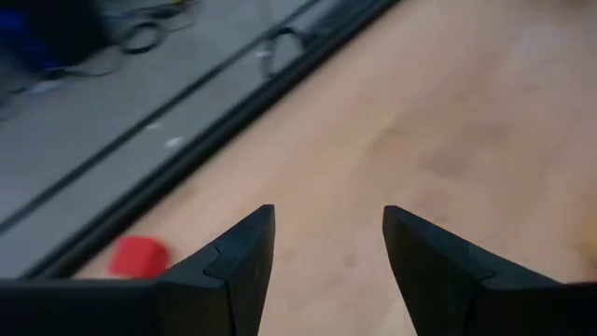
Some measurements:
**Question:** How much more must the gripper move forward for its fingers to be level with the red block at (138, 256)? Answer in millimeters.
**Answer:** Roughly 89 millimeters

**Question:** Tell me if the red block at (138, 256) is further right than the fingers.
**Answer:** No

